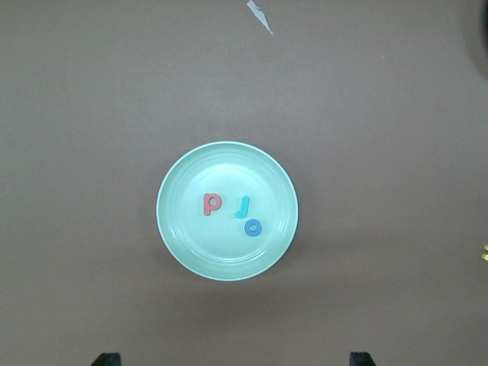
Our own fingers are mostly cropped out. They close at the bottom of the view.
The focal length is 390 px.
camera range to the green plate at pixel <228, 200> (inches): 21.9
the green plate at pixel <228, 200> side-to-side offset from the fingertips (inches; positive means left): 1.5
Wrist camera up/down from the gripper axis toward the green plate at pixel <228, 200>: up
